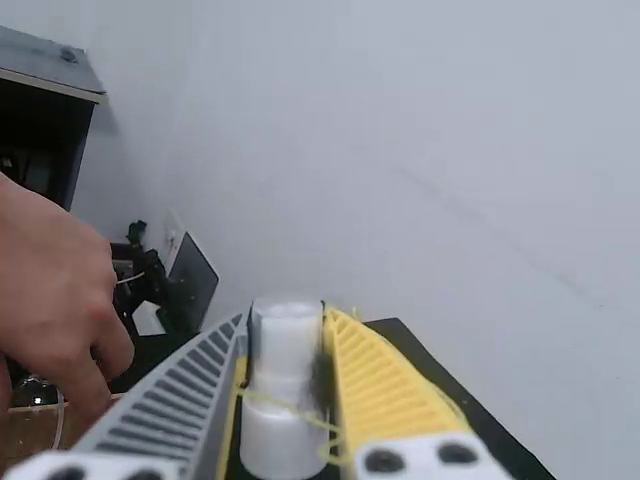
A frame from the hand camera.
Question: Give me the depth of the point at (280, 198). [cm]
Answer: 111.8

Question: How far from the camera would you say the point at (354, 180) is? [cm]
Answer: 93.0

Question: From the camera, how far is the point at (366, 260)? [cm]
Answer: 89.6

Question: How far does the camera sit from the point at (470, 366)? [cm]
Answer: 73.0

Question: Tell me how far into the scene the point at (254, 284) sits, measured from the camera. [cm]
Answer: 118.1

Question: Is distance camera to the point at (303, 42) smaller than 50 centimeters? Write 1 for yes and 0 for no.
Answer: 0

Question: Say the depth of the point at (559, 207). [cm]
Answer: 63.6

